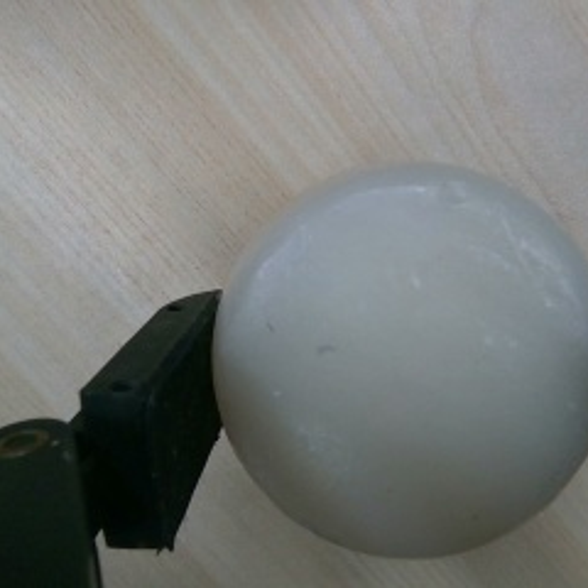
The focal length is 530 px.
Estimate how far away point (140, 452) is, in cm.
6.5
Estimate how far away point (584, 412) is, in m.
0.081
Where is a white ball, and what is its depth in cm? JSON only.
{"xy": [412, 346], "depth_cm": 7.5}
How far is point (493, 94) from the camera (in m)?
0.130
